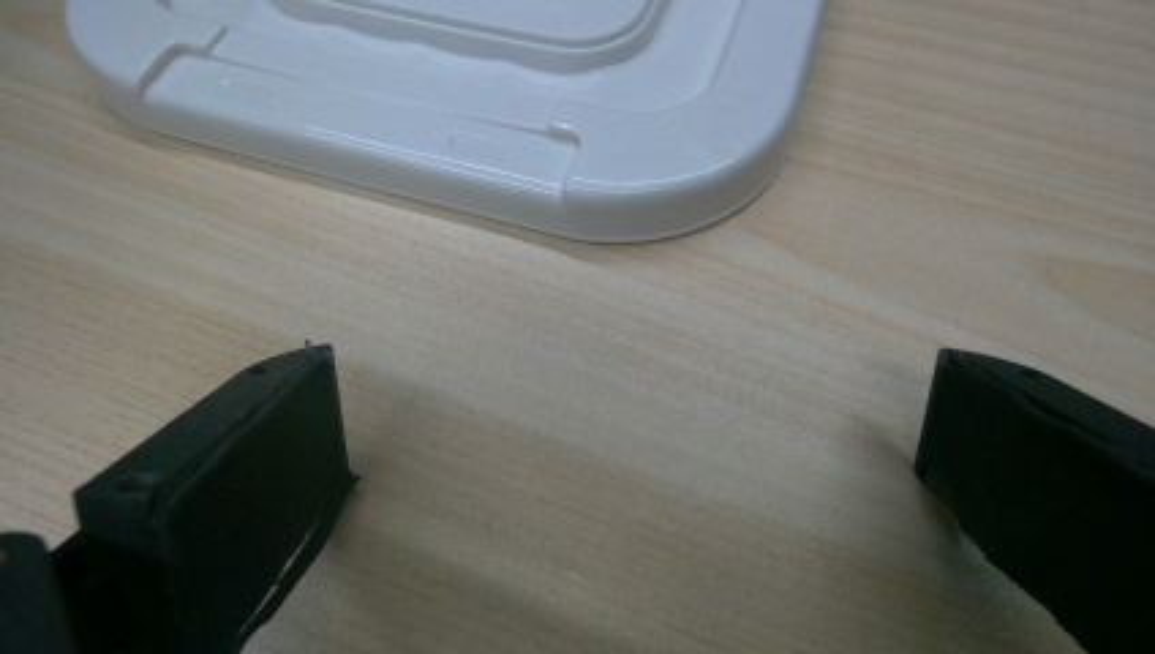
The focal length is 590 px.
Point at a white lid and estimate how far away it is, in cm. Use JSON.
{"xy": [584, 118], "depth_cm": 11.6}
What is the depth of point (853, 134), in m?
0.130
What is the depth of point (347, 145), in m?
0.117
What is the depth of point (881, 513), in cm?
9.4
